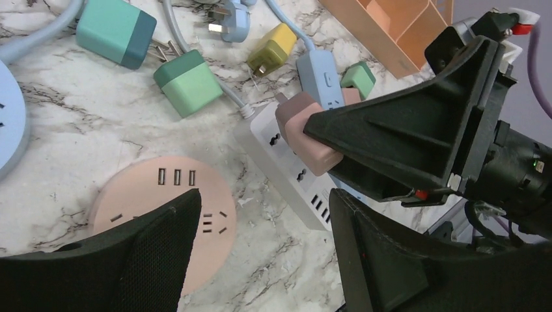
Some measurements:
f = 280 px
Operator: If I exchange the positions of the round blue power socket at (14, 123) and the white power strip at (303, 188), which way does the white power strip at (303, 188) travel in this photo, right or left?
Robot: Left.
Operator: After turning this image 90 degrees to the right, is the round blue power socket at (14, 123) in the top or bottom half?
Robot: Top.
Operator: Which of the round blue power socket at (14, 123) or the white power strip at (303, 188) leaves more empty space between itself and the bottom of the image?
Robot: The round blue power socket.
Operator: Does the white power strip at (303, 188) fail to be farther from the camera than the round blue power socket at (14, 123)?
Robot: No.
